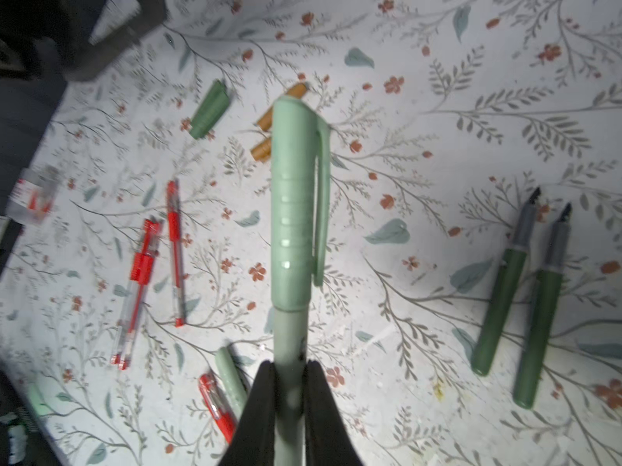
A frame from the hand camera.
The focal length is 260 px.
Query: distance camera the surface at (374,290)
Result: about 0.213 m
Query: Between the surface at (78,152) and the surface at (346,261), which is at greater depth?
Result: the surface at (78,152)
Query: At what distance from the camera does the surface at (178,105) appear?
Result: about 0.317 m
Query: Identify the one closer to the camera: the surface at (175,316) or the surface at (507,270).
Result: the surface at (507,270)
Query: What depth does the camera see the surface at (474,372) at?
Result: about 0.182 m
